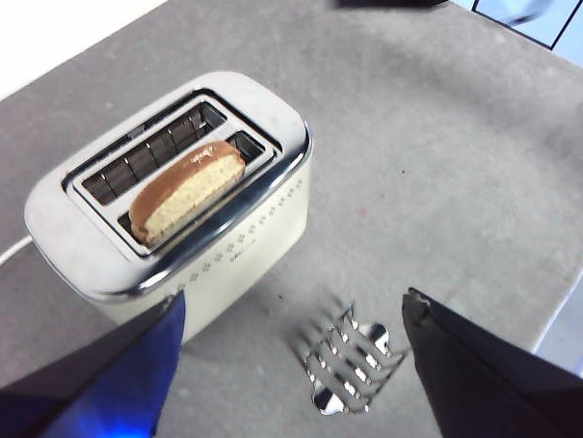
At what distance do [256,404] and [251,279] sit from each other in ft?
0.432

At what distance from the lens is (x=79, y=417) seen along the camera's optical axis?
7.9 centimetres

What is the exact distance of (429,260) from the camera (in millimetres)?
545

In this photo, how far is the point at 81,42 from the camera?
716mm

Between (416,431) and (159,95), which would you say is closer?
(416,431)

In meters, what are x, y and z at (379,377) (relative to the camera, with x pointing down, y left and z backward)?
(0.173, -0.095, -0.478)

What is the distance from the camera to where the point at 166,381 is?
0.118 metres

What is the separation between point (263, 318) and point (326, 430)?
5.32 inches

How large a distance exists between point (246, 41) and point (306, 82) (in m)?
0.137

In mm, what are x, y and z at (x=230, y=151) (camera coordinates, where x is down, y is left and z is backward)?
(-55, 50, -360)

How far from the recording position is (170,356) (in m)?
0.117

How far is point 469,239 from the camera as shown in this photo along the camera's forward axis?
22.03 inches

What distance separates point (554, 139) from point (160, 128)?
1.826ft

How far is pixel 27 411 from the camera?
0.216 feet

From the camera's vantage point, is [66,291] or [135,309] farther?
[66,291]

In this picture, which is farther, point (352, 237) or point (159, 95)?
point (159, 95)

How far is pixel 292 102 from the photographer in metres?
0.676
